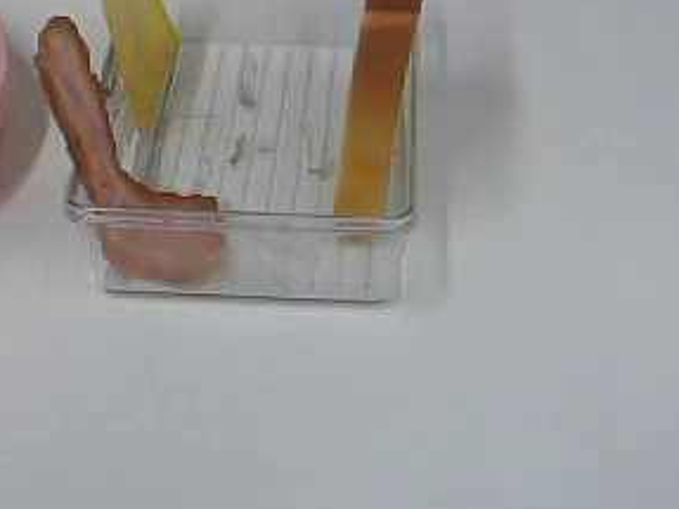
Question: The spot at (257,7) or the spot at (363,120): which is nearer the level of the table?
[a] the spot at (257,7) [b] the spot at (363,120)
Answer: a

